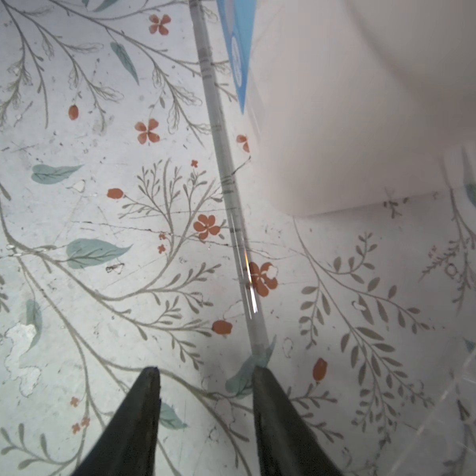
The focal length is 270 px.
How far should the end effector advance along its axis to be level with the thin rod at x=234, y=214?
Around 6.4 centimeters
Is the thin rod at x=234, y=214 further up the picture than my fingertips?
Yes
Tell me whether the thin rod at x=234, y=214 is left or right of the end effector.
Right
